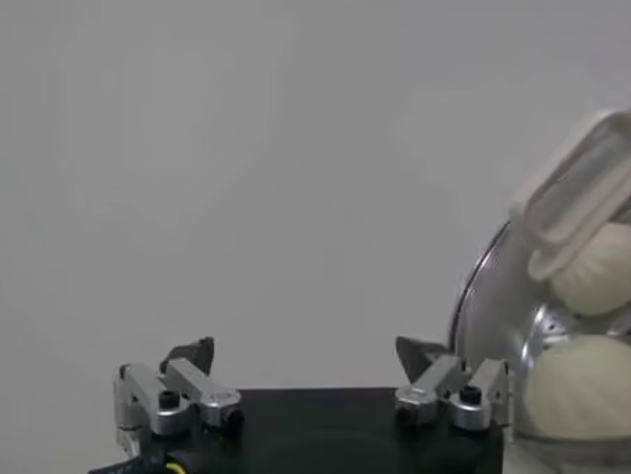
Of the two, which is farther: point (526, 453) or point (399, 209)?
point (399, 209)

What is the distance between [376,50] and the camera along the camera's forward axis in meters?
0.585

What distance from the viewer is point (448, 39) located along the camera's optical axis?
0.586 meters

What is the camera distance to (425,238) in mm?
615

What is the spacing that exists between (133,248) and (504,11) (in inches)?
22.53

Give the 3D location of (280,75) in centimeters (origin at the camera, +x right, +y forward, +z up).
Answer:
(-4.6, 58.4, 20.8)

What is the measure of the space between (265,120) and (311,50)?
0.347ft

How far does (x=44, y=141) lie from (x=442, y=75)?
53.3 cm

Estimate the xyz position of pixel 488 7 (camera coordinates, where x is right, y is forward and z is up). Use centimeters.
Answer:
(21.5, 58.3, 28.7)

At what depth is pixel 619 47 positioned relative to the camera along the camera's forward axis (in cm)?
59.4

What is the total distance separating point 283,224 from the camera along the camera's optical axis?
0.609 m

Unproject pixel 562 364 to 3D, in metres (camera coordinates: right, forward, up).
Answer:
(0.129, 0.246, -0.066)

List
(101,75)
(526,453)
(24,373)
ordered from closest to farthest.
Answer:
1. (526,453)
2. (101,75)
3. (24,373)

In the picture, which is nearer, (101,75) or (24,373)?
(101,75)

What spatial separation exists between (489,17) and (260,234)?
0.400 meters

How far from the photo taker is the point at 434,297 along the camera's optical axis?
2.050 feet

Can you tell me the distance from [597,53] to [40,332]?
83.7cm

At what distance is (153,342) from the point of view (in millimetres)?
624

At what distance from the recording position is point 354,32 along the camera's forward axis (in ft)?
1.906

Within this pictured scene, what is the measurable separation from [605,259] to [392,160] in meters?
0.299

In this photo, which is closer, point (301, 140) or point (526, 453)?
point (526, 453)

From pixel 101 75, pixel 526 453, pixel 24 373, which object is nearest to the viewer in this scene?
pixel 526 453

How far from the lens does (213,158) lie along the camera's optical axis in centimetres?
59.6
